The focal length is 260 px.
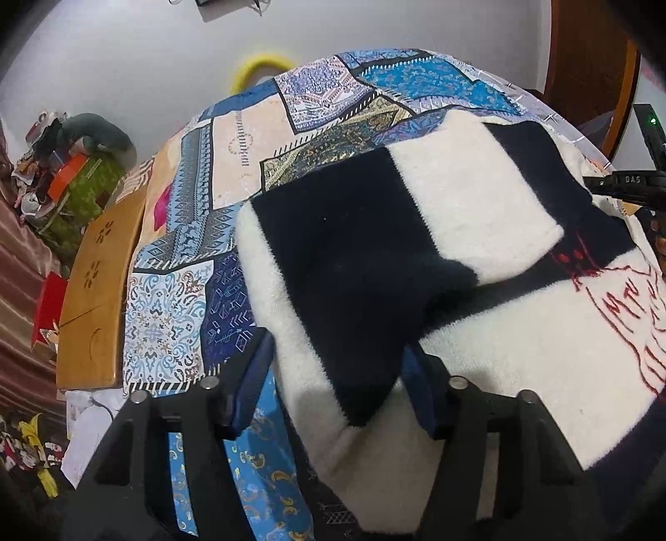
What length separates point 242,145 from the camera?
1.423 feet

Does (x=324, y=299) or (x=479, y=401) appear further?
(x=324, y=299)

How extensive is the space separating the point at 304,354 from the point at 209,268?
0.657 ft

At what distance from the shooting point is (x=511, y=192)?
14.0 cm

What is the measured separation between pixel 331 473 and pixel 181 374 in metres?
0.187

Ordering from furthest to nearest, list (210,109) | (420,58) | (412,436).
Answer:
(210,109)
(420,58)
(412,436)

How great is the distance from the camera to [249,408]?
0.256 feet

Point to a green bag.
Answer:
(79, 187)

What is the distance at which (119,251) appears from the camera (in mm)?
414

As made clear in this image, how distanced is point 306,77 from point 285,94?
6.9 cm

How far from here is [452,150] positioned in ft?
0.559

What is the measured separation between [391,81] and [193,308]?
21.27 inches

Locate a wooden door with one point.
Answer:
(591, 54)

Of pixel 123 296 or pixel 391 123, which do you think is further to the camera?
pixel 123 296

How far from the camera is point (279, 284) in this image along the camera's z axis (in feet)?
0.433

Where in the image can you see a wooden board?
[100,283]

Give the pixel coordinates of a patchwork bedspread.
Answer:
(233, 167)

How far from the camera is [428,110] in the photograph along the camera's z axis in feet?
0.899

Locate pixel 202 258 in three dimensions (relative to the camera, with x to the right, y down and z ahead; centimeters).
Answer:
(-15.6, -1.3, 27.5)

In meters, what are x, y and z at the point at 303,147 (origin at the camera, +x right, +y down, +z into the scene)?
(-0.051, -0.201, 0.389)

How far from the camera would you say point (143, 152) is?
3.620 ft
